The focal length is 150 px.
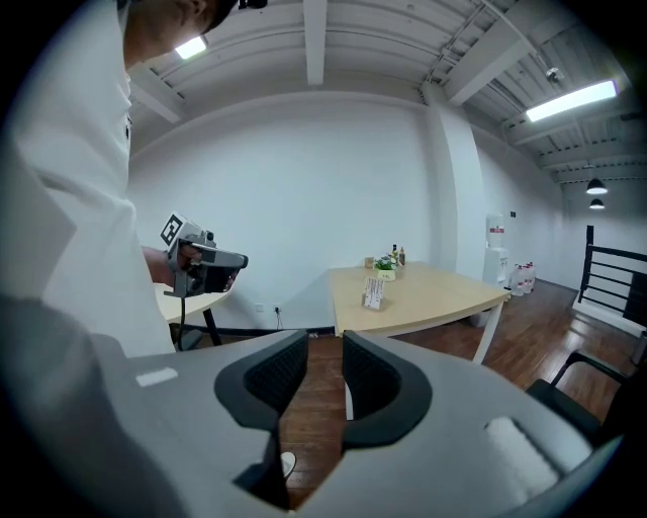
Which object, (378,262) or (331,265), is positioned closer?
(378,262)

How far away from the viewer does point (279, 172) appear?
4.318 feet

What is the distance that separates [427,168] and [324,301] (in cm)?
177.5

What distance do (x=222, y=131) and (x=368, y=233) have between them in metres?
1.952

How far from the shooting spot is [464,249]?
1189mm

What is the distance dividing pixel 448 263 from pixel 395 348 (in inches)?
68.88

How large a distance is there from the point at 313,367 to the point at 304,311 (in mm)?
556

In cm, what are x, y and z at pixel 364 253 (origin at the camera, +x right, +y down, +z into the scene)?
(38.2, -3.4, 144.5)

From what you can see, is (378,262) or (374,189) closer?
(378,262)

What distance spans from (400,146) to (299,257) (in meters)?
1.541

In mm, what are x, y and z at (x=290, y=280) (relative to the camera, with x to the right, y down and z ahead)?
(-338, 235, 1474)

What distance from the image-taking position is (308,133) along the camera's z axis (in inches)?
49.52

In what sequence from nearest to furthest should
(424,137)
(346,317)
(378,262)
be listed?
(346,317)
(378,262)
(424,137)

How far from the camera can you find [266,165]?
130.0 cm

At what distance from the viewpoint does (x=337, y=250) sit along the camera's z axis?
4.718ft

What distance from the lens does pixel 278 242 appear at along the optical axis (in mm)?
1417

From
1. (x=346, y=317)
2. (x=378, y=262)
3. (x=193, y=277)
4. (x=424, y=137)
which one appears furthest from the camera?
(x=424, y=137)

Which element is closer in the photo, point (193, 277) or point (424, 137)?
point (193, 277)

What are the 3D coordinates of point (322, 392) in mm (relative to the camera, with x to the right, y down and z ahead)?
(-14, 995, 908)

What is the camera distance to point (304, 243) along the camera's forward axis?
1.423 m

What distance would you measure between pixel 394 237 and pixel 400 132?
114.0cm

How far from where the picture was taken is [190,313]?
643 mm

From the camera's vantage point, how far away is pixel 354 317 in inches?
22.84
